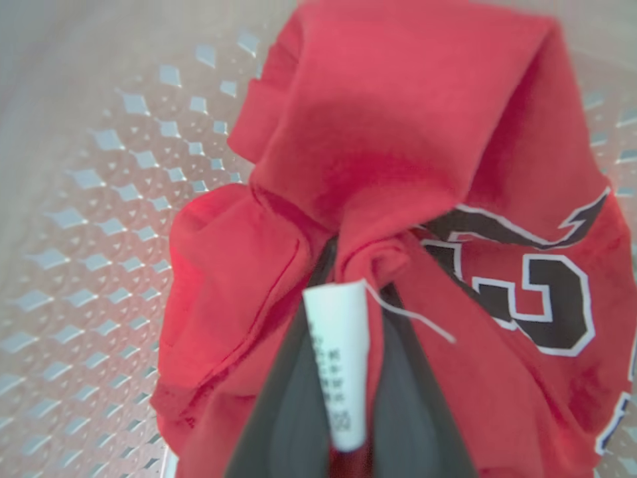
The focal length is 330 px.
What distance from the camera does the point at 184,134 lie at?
117 millimetres

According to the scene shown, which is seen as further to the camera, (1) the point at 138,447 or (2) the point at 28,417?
(1) the point at 138,447

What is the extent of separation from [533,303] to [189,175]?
0.487ft

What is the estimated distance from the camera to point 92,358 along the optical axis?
0.121 metres

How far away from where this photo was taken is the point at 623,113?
0.272ft

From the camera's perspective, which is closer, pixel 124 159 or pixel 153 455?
pixel 124 159

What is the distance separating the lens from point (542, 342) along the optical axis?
12.0 centimetres

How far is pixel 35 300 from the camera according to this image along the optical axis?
9.6cm

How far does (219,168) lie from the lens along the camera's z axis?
14.2 cm

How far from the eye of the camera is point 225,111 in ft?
0.390

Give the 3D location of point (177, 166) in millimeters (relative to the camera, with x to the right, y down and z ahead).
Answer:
(-53, -27, 125)

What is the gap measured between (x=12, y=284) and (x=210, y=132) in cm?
7.5

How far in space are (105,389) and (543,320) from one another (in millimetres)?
174

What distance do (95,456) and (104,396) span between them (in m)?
0.025

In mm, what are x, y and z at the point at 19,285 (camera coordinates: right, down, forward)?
(-81, 13, 91)

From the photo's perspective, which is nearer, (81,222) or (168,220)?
(81,222)

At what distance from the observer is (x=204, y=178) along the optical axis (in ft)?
0.455
